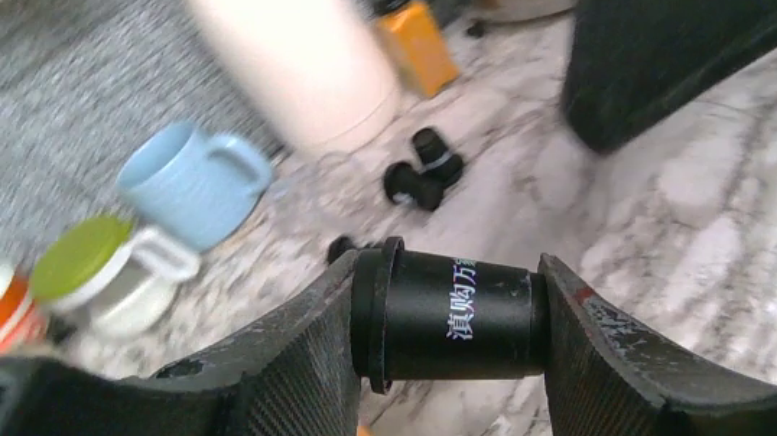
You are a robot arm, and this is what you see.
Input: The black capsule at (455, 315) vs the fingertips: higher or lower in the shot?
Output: Lower.
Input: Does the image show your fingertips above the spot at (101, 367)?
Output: Yes.
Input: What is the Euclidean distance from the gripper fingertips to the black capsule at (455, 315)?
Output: 3.0 cm.
